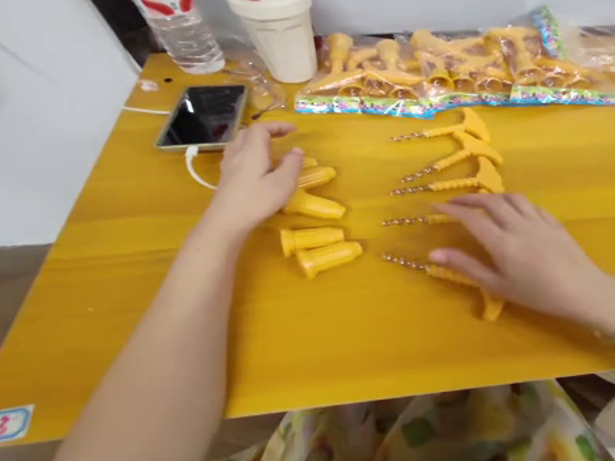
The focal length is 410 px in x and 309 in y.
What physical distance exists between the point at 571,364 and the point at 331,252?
8.94 inches

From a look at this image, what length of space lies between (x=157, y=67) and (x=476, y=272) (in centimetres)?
56.5

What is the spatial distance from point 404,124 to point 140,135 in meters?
0.305

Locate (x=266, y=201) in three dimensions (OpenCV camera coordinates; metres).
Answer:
(-0.031, -0.032, 0.357)

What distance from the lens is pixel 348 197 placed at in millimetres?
423

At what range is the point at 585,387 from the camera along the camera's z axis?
0.827 metres

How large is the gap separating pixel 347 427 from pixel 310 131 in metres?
0.441

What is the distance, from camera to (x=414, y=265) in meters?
0.361

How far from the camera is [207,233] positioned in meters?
0.345

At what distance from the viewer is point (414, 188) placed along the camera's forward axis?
41.0 cm

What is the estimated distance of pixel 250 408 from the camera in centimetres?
34.6

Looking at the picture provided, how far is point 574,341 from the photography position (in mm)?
301

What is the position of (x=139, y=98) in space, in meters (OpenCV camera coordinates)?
(-0.207, -0.226, 0.579)

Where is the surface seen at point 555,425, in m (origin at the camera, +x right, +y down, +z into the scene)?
(0.273, 0.287, 0.439)

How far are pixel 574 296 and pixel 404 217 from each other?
184 mm

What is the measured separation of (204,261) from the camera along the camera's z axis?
342 millimetres

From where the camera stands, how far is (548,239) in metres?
0.276
